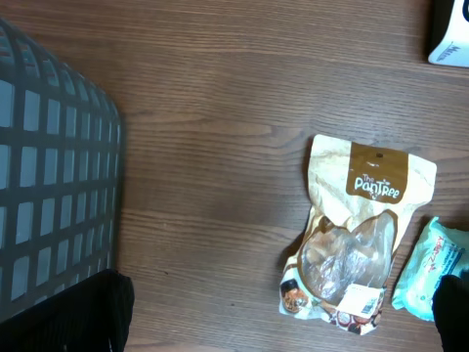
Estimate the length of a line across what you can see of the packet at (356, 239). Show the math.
Actual span ≈ 21.2 cm
Opposite edges: (337, 325), (377, 147)
Apparent span = √((377 − 337)² + (325 − 147)²) = 182 px
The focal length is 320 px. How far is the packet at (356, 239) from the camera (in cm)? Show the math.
Distance = focal length × actual span / apparent span = 320 × 21.2 / 182 = 37.3 cm
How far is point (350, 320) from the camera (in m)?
0.37
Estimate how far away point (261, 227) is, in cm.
39.6
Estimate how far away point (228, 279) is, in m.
0.40
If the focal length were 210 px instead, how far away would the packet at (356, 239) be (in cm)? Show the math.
Distance = focal length × actual span / apparent span = 210 × 21.2 / 182 = 24.5 cm
